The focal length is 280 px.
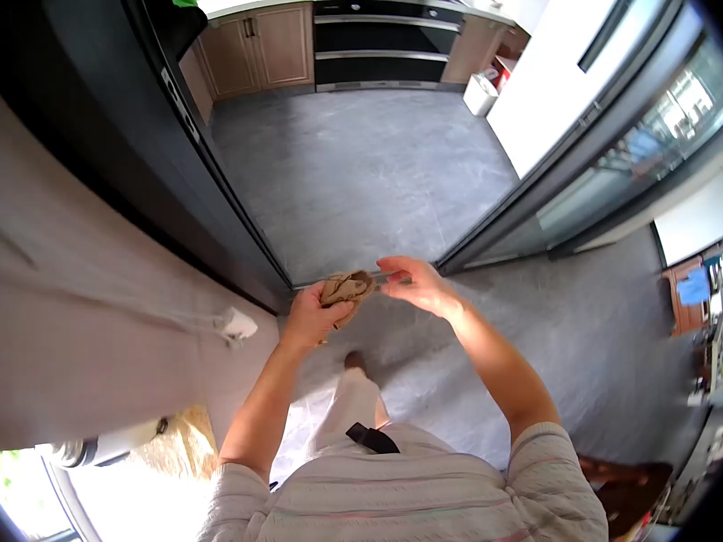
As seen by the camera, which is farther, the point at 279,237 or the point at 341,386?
the point at 279,237

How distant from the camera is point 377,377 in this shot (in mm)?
1154

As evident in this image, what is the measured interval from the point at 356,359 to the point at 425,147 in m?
1.187

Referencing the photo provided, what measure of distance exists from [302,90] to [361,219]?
38.27 inches

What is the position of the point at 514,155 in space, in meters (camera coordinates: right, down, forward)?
(0.926, -0.682, 1.383)

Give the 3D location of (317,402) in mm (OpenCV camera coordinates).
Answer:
(-186, 576, 1113)

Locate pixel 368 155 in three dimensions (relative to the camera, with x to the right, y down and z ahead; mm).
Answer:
(42, -631, 1441)

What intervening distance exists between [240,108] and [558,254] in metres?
2.105

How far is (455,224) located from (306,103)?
114.6 centimetres

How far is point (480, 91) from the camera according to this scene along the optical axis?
1430 millimetres

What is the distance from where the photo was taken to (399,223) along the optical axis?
1.352m

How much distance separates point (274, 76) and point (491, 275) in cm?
166.0

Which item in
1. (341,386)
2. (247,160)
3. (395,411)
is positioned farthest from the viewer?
(247,160)

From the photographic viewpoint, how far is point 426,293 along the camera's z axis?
0.374 meters

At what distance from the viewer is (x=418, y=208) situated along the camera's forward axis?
4.548 ft

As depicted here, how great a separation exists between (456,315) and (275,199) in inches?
47.75

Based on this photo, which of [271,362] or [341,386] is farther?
[341,386]

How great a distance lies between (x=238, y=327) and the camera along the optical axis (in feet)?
1.870

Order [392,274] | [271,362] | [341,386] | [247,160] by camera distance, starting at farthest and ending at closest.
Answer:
1. [247,160]
2. [341,386]
3. [392,274]
4. [271,362]

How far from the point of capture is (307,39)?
111.5 cm

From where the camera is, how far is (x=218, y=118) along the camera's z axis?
4.486 ft

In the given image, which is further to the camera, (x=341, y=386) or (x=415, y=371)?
(x=415, y=371)

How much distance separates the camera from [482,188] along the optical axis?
4.655ft
